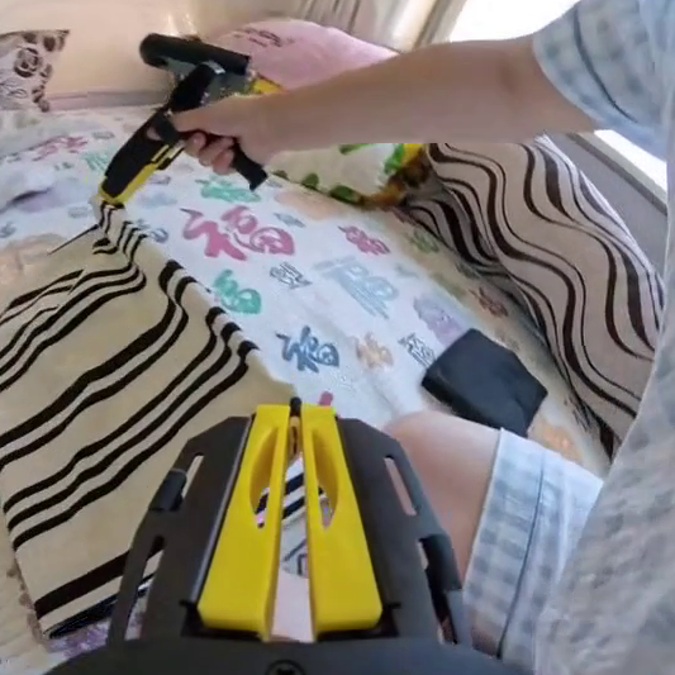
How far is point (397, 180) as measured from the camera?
1041mm

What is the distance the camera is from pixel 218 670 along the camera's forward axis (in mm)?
36

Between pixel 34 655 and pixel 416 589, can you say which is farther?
pixel 34 655

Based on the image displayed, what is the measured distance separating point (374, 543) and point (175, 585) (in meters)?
0.043

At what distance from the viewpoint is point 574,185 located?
0.747 meters

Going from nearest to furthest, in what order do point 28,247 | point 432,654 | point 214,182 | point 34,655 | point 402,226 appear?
1. point 432,654
2. point 34,655
3. point 28,247
4. point 214,182
5. point 402,226

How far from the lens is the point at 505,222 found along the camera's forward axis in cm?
80.1

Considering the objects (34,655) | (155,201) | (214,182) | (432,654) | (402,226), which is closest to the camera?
(432,654)

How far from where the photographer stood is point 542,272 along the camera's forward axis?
74.8cm

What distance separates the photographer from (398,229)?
3.247 ft

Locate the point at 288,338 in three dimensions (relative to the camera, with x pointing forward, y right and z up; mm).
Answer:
(481, -67, -1)

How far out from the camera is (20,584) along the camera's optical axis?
0.528 ft

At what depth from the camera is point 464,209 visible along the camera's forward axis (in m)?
0.916

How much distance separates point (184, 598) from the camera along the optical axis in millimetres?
51

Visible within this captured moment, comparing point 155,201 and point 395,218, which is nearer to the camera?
point 155,201

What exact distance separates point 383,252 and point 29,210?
30.19 inches

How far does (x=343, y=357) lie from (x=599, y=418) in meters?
0.624

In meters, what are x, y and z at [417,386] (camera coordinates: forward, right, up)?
(0.518, 0.119, -0.071)

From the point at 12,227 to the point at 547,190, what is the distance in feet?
3.738

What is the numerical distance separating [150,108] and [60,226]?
112.0 centimetres

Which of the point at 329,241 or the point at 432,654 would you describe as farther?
the point at 329,241

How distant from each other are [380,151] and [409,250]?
0.963 feet

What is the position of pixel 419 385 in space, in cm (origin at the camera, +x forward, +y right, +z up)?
(52.2, 12.4, -6.9)
